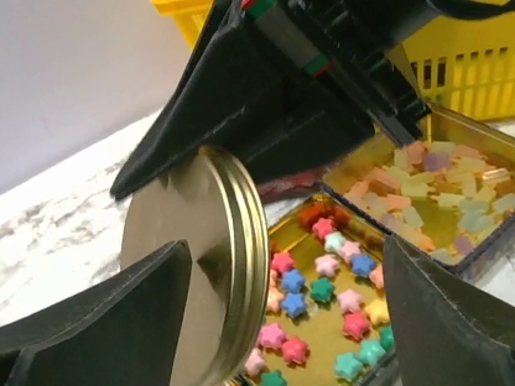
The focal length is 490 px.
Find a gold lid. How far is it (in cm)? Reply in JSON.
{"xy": [204, 204], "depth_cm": 15.5}
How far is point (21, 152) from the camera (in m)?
0.674
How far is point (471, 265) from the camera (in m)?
0.407
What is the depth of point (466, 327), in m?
0.079
